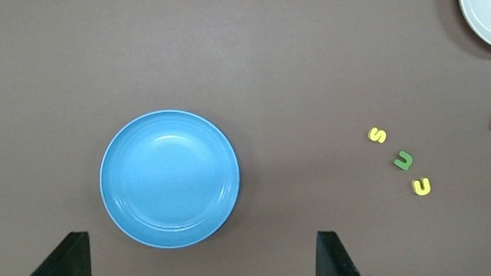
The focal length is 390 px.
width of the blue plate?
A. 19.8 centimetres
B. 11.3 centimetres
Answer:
A. 19.8 centimetres
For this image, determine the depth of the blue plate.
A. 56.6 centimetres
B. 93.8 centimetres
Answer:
A. 56.6 centimetres
